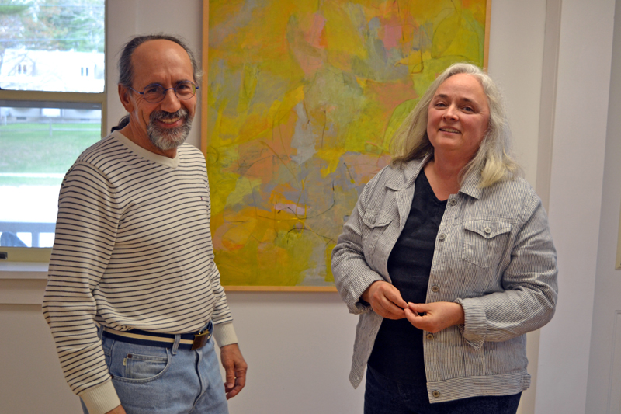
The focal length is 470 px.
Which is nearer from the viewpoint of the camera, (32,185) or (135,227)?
(135,227)

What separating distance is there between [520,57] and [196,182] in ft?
6.03

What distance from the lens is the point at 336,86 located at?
227 centimetres

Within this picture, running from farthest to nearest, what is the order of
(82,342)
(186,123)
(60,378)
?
1. (60,378)
2. (186,123)
3. (82,342)

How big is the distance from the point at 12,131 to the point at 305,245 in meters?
1.61

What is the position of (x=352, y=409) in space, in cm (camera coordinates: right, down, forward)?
(22, 106, 243)

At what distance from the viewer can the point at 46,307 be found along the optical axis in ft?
3.63

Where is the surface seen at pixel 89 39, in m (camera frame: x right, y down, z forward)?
(-1.13, -0.86, 2.37)

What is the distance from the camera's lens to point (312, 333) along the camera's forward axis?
238cm

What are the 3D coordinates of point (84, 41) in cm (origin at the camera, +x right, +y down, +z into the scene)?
(-115, -84, 237)

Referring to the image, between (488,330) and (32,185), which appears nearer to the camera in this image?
(488,330)

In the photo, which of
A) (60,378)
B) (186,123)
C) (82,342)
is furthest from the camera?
(60,378)

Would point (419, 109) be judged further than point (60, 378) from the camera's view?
No

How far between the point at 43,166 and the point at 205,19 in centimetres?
114

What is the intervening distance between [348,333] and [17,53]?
220 centimetres

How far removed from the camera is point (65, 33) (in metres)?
2.36

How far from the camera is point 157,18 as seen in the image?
219 cm

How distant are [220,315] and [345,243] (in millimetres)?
467

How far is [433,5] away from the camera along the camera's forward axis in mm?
2275

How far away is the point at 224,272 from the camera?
7.55 ft

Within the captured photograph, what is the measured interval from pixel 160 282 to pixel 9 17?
194 cm

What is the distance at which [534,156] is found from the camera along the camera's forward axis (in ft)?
7.89

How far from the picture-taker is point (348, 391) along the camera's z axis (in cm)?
242
